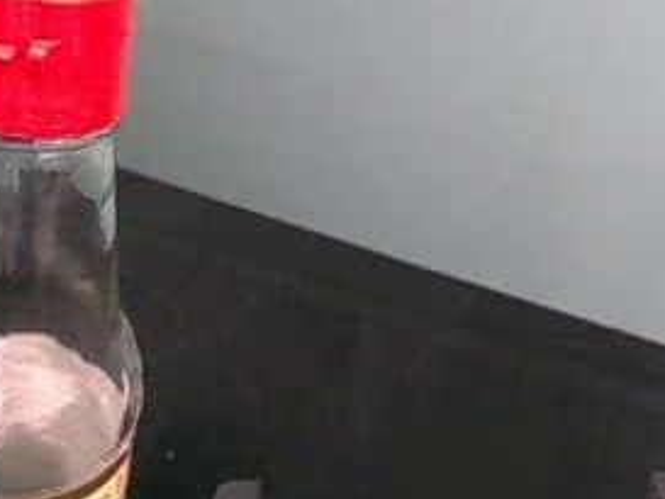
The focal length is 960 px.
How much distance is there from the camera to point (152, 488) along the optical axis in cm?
29.7

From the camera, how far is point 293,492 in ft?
1.00

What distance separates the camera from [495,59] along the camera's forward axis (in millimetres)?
682

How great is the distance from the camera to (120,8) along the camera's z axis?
0.14m

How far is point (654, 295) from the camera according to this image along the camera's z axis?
0.73 meters

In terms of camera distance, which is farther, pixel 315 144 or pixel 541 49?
pixel 315 144

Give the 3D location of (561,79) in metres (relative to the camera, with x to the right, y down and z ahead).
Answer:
(0.165, -0.123, 0.675)

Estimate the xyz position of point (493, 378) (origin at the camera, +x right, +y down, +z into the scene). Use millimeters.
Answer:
(61, 48, 365)

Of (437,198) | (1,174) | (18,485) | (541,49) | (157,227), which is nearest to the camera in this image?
(1,174)

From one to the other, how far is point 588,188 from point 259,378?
431 mm

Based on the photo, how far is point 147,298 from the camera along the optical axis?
1.222 feet

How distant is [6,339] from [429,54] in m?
0.57

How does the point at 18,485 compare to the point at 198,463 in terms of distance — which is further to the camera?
the point at 198,463

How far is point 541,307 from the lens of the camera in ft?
1.36

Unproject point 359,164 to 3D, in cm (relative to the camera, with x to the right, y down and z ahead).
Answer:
(2.2, -6.8, 75.2)

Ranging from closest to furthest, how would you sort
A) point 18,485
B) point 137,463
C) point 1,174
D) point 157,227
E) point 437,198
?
point 1,174, point 18,485, point 137,463, point 157,227, point 437,198

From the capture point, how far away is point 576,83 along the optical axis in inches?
26.48

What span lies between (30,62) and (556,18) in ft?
1.88

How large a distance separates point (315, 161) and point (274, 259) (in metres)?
0.36

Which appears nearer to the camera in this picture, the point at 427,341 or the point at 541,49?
the point at 427,341

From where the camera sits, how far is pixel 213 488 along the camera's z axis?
301mm

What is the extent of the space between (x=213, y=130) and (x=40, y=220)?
0.63 meters

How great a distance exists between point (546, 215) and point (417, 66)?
15.1 centimetres
